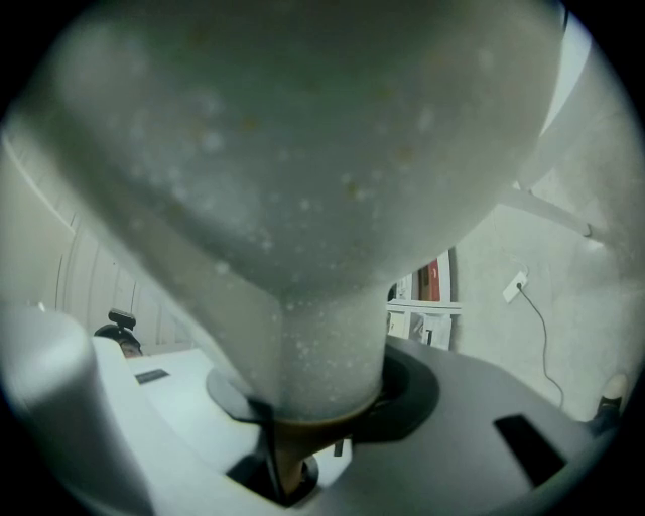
(1) Between the point at (429, 294) and the point at (416, 309), which is at greater depth?
A. the point at (429, 294)
B. the point at (416, 309)
Solution: A.
(2) The point at (417, 284) is how far from the camera?
A. 1.8 meters
B. 2.9 meters
Solution: A.
